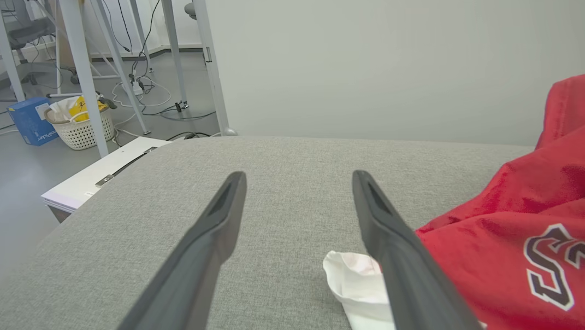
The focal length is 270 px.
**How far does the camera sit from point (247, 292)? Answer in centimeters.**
20.7 centimeters.

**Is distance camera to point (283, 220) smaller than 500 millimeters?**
Yes.

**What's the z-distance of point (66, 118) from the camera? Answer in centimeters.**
122.3 centimeters.

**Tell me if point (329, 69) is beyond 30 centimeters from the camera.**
Yes.

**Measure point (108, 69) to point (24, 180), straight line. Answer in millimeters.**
1830 millimeters.

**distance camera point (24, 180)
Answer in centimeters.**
105.8 centimeters.

